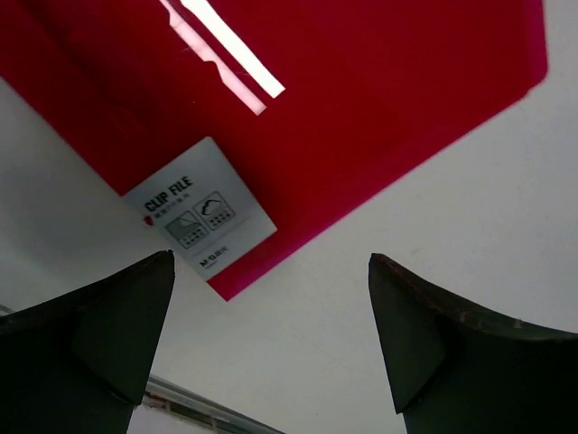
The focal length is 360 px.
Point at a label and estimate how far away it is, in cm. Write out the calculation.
Location: (197, 201)
Edge pixels: (166, 238), (242, 182)
Apparent size = √((242 − 166)² + (238 − 182)²) = 94 px
Physical size ≈ 5.1 cm
Distance = focal length × physical size ÷ apparent size = 360 × 5.1 ÷ 94 = 19.5 cm
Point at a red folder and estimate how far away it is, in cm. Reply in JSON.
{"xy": [386, 80], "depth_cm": 19.2}
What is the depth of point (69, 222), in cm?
18.5
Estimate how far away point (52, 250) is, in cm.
19.0
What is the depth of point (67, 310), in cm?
8.4
